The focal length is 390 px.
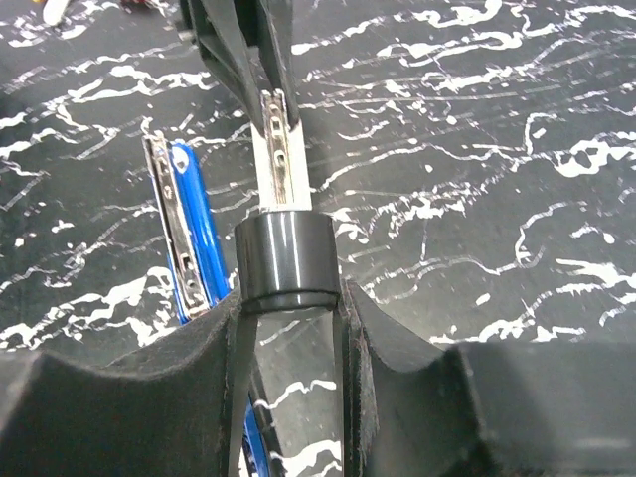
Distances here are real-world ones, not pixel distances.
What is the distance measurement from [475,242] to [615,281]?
0.09 m

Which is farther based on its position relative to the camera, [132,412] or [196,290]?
[196,290]

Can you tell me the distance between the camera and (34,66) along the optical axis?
0.38 metres

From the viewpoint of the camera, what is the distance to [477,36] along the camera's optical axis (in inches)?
13.23

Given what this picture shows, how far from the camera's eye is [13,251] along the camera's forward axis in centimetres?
29.4

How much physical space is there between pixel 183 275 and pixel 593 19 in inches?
15.49

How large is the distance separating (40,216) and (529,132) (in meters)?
0.38

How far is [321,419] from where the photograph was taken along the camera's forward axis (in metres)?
0.23

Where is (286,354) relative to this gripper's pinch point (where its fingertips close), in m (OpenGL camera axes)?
(-0.012, -0.053, -0.096)

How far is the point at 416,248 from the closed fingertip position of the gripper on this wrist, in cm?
13.8

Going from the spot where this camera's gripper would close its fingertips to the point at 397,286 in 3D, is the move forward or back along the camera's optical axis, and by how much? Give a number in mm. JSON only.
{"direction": "forward", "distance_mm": 106}

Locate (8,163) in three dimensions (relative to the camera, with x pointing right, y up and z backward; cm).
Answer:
(-26.5, 6.7, -33.0)

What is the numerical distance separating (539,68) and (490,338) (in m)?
0.23

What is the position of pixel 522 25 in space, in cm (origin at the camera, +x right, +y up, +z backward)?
(17.7, 18.9, -33.6)

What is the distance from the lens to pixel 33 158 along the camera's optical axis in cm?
32.9

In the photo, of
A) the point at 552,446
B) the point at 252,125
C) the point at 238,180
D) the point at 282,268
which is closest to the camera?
the point at 552,446

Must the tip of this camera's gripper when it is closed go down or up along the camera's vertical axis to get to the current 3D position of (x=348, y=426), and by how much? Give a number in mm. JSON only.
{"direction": "down", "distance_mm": 35}

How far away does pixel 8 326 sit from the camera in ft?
0.89

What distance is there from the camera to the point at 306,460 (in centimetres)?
22.0

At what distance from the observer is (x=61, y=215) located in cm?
30.3

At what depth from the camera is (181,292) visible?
0.24 m

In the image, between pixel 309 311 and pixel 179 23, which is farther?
pixel 179 23

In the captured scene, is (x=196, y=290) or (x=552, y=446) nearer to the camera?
(x=552, y=446)

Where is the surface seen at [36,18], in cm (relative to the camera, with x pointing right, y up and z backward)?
(-29.6, 23.4, -40.5)

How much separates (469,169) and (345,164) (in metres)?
0.09

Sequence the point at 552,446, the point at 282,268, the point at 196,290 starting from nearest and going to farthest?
the point at 552,446, the point at 282,268, the point at 196,290

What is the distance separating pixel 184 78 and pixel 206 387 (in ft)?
1.12
